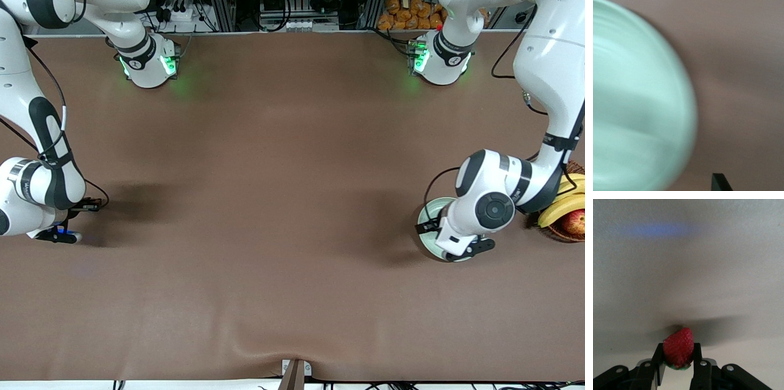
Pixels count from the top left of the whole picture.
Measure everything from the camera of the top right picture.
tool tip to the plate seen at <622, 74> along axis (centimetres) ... 4.3
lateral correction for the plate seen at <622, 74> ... left
